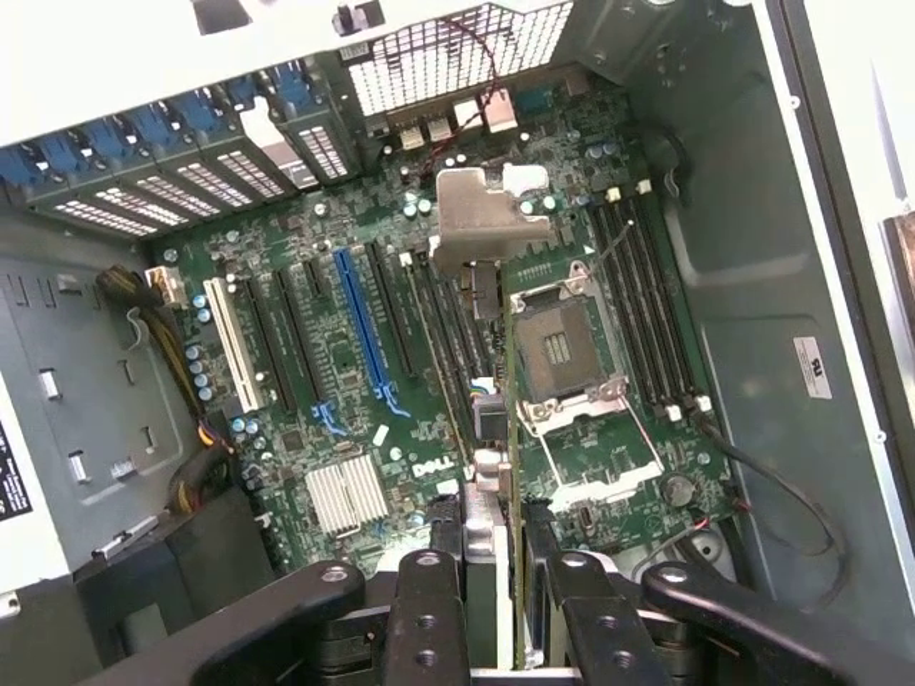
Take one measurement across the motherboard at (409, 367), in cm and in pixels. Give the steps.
Real size ≈ 30.5 cm
Edges: (227, 422), (679, 286)
Apparent size = √((679 - 227)² + (422 - 286)²) = 472 px
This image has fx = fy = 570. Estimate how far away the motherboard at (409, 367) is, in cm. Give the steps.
Distance from the camera = focal length × real size / apparent size = 570 × 30.5 / 472 = 36.8 cm
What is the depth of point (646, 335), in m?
0.366
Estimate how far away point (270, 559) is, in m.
0.364
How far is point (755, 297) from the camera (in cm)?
29.3
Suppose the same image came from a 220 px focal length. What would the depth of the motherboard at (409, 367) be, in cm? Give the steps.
Distance from the camera = focal length × real size / apparent size = 220 × 30.5 / 472 = 14.2 cm
